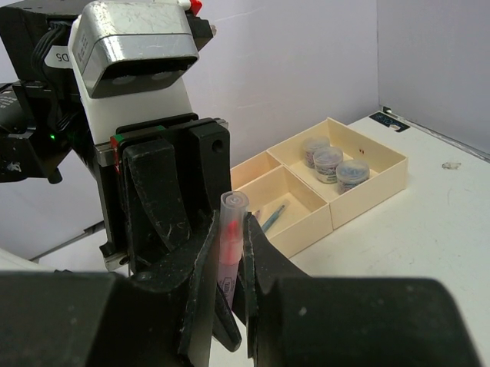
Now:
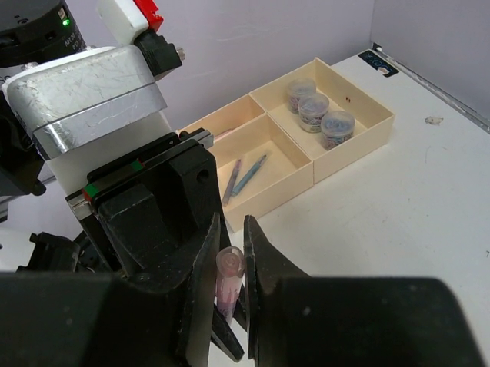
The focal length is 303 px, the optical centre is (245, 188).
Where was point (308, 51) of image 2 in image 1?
[321, 115]
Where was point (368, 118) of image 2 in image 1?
[382, 166]
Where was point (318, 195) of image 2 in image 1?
[338, 240]
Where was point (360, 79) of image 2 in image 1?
[373, 136]
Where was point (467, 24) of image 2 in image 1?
[465, 78]
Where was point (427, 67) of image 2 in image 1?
[437, 121]
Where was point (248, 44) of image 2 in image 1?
[265, 110]
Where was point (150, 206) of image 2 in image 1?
moved
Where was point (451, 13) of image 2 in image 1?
[449, 71]
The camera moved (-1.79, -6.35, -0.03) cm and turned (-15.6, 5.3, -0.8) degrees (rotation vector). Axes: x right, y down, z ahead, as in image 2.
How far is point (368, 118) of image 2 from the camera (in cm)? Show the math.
Same point in image 1: (382, 166)
Lens distortion: small
Corrected for the turn = (382, 166) rotated by (15.6, -5.3, 0.8) degrees = (357, 84)
Shift in y = 84 - 118 = -34 px
Pixels from centre = 84 - 188 = -104 px
Depth = (focal length · move down - pixels from centre · move ahead) / shift = (303 · (-6.35) - (-104) · (-0.03)) / (-34) = (-1924.05 - 3.12) / (-34) = -1927.17 / (-34) = 56.7 cm
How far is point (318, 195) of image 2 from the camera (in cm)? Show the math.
Same point in image 1: (338, 240)
Lens distortion: small
Corrected for the turn = (338, 240) rotated by (15.6, -5.3, 0.8) degrees = (307, 158)
Shift in y = 158 - 195 = -37 px
Pixels from centre = 158 - 188 = -30 px
Depth = (focal length · move down - pixels from centre · move ahead) / shift = (303 · (-6.35) - (-30) · (-0.03)) / (-37) = (-1924.05 - 0.9) / (-37) = -1924.95 / (-37) = 52.0 cm
